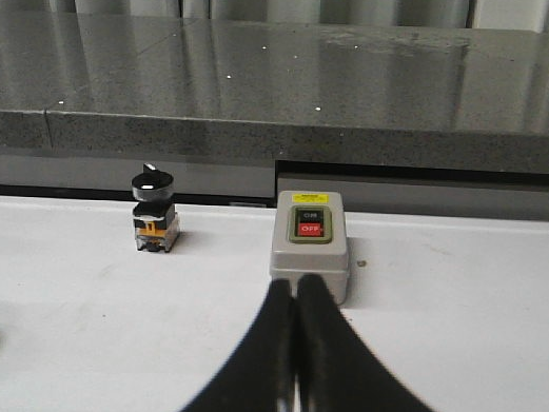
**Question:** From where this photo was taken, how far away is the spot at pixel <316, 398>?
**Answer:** 7.4 cm

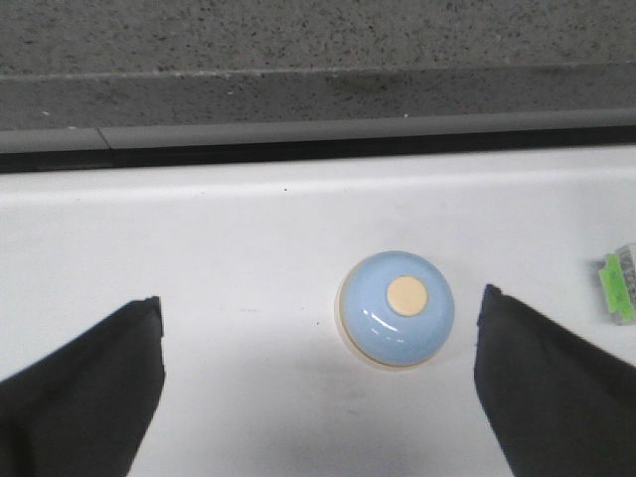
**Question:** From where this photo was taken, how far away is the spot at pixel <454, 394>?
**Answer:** 26.3 cm

